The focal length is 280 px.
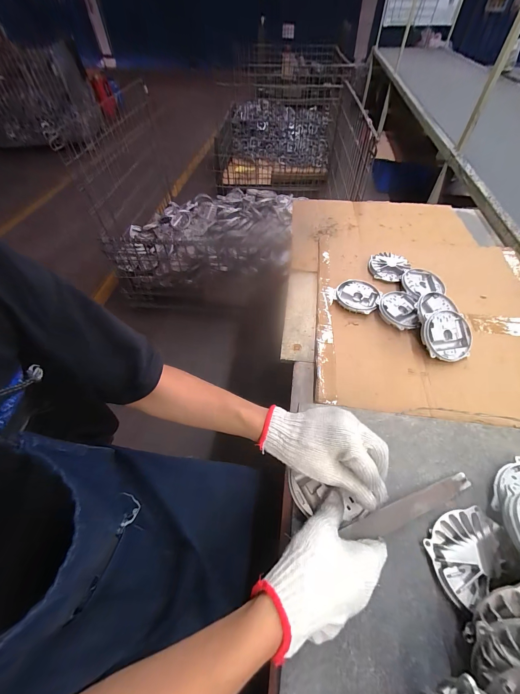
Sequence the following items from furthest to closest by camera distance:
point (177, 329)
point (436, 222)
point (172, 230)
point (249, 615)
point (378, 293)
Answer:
point (177, 329) → point (172, 230) → point (436, 222) → point (378, 293) → point (249, 615)

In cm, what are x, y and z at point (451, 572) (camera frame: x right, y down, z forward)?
(21.5, 25.4, 31.1)

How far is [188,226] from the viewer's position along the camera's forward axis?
60.77 inches

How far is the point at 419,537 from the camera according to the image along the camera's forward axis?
0.347m

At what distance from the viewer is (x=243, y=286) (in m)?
1.517

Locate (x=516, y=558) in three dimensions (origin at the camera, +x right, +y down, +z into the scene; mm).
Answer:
(296, 243, 319)

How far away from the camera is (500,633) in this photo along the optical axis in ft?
0.848

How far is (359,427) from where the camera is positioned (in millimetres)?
325

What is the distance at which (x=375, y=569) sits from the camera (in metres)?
0.280

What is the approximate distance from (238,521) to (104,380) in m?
0.355

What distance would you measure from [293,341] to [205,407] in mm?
323

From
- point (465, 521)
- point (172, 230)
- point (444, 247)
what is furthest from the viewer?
point (172, 230)

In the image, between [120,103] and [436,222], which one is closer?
[436,222]

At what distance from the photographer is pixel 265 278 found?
145.1 centimetres

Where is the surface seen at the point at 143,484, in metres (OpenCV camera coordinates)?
(-0.188, 0.223, 0.448)

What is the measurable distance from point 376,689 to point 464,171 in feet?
5.295

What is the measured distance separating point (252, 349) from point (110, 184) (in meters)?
1.127

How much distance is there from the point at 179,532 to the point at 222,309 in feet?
4.291

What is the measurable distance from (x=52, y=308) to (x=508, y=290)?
0.974 metres

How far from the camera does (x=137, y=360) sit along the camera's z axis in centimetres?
34.4

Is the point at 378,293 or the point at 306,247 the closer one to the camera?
the point at 378,293

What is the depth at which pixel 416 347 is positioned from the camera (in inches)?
24.25

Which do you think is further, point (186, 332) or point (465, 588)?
point (186, 332)
